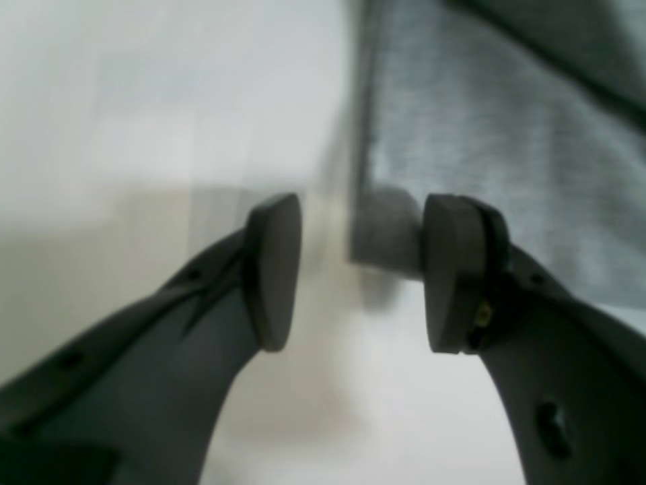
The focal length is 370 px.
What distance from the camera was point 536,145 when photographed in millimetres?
122

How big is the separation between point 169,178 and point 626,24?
0.624 ft

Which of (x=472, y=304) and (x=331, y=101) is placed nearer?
(x=472, y=304)

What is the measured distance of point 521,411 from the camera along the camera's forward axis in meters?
0.07

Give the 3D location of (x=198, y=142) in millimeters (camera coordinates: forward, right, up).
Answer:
(146, -47, 38)

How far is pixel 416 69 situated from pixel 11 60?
158mm

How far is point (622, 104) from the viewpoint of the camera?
0.424ft

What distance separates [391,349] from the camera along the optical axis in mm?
126

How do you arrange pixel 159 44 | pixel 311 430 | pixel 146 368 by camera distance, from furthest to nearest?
pixel 159 44 → pixel 311 430 → pixel 146 368

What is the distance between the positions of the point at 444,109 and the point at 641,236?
0.08 meters

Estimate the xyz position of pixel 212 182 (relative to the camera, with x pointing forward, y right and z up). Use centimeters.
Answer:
(14.3, -4.0, 2.2)

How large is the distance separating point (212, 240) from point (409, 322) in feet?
0.25

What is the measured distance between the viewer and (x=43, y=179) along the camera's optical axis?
0.477ft

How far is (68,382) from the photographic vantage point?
5.6cm

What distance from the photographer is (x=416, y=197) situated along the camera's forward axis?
0.13 metres

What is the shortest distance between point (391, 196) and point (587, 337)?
0.08 metres

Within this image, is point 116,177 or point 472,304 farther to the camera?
point 116,177

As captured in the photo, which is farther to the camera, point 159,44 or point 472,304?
point 159,44

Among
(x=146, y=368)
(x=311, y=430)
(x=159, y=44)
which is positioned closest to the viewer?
(x=146, y=368)

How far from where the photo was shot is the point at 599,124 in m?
0.12

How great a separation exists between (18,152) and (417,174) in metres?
0.15

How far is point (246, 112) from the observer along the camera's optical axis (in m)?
0.15

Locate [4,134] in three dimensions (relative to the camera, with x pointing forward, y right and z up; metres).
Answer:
(0.149, -0.117, 0.040)
